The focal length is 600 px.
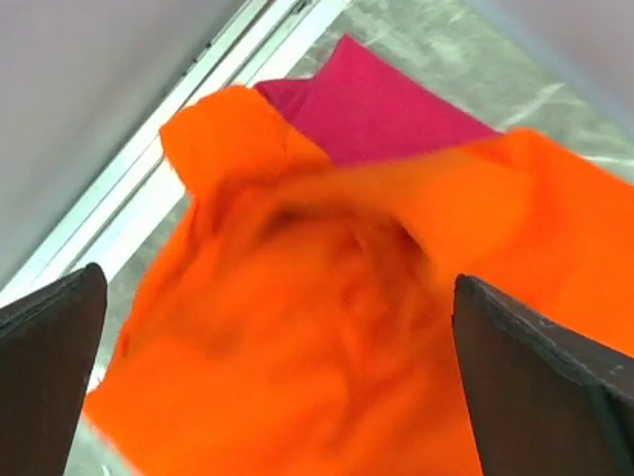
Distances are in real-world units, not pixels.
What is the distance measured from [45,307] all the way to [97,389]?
18.6cm

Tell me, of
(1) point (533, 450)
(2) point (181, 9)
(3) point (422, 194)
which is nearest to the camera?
(1) point (533, 450)

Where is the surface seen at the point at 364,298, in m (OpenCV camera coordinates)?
(0.020, 0.026, 0.259)

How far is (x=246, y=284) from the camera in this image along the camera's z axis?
26.1 cm

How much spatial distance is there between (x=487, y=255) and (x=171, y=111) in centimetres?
19.9

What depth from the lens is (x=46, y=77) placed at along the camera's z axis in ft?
0.771

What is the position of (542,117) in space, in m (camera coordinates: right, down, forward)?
(0.120, -0.064, 0.320)

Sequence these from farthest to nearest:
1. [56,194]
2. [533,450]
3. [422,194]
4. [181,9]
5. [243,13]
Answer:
1. [243,13]
2. [56,194]
3. [181,9]
4. [422,194]
5. [533,450]

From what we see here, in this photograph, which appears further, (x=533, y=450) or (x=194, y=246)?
(x=194, y=246)

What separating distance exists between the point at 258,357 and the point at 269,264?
39 mm

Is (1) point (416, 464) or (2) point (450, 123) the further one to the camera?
(2) point (450, 123)

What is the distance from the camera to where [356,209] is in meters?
0.249

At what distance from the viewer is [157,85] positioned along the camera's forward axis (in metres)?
0.331

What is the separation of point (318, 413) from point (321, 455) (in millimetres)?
17

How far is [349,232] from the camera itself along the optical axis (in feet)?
0.855

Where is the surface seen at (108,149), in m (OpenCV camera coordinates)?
(-0.118, -0.050, 0.335)

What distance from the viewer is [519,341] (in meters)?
0.105

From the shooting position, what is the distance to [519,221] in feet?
0.793

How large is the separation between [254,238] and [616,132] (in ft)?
0.672

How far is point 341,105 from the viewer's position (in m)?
0.293

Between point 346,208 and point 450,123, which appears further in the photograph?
point 450,123

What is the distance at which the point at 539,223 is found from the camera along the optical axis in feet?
0.803

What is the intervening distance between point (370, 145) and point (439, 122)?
0.039 metres
